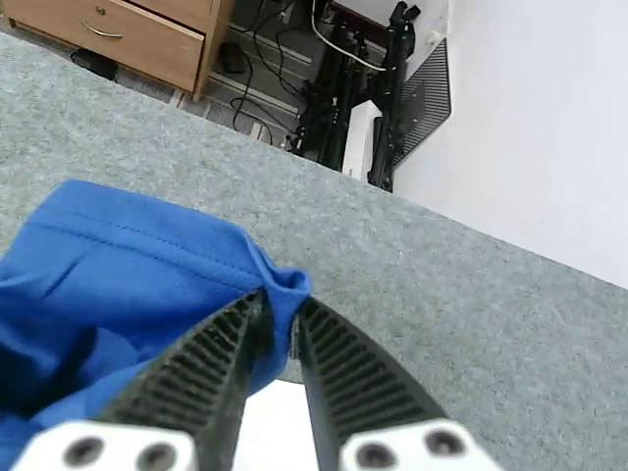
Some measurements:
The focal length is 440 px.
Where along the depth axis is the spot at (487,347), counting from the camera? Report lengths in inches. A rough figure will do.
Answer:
15 inches
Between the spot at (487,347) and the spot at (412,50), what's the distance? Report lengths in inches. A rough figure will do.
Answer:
41 inches
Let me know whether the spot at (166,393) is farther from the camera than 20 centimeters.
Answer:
no
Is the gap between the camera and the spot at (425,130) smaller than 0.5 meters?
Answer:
no
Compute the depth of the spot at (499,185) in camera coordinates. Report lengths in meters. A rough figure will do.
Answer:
0.69 meters
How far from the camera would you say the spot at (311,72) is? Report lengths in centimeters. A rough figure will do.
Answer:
135 centimeters
